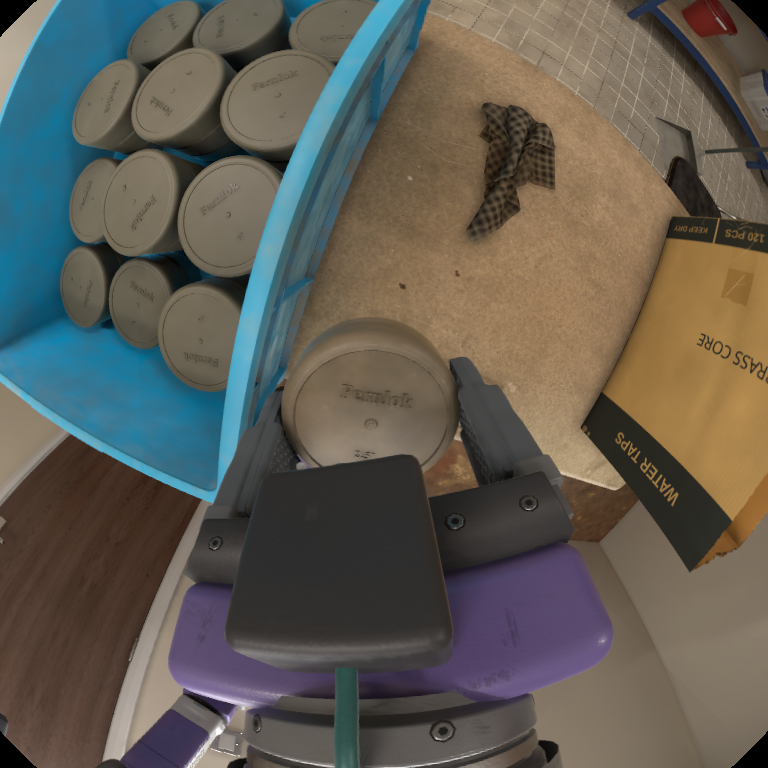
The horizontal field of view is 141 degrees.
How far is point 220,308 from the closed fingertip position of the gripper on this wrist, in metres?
0.21

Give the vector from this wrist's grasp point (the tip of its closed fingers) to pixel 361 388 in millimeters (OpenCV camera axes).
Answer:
(-3, -5, -30)

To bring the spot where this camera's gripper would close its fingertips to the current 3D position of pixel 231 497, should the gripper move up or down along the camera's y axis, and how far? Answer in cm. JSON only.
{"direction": "down", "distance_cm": 3.2}

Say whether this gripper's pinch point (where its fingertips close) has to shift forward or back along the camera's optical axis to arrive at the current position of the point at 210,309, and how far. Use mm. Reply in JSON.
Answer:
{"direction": "forward", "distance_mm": 112}

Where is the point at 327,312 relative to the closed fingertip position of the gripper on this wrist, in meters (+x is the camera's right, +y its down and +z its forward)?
(-0.070, -0.103, 0.251)

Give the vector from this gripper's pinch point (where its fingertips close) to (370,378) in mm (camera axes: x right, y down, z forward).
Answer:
(1, -9, -32)

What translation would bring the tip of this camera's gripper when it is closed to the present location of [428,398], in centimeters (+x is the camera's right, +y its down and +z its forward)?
(2.5, -0.1, -2.7)

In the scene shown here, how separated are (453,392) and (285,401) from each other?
7.2cm

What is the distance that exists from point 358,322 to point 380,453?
2.37 inches

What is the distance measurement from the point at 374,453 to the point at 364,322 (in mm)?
59

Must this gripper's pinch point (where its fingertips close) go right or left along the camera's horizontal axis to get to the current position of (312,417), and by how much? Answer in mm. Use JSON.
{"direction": "left", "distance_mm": 24}

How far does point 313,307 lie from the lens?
40.5cm

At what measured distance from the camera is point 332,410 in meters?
0.13

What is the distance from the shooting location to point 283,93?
184 millimetres

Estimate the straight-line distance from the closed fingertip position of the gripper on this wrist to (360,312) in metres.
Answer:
0.27

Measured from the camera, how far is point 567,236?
368 millimetres

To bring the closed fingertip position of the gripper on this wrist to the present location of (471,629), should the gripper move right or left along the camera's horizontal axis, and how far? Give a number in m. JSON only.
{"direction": "right", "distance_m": 0.022}

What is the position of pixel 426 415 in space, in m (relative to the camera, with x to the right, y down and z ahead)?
(0.018, 0.014, 0.134)

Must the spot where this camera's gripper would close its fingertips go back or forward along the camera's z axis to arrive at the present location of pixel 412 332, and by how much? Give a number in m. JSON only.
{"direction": "back", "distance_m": 0.023}

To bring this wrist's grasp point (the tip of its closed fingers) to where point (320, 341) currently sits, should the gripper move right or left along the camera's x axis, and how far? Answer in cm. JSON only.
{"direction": "left", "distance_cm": 2.0}
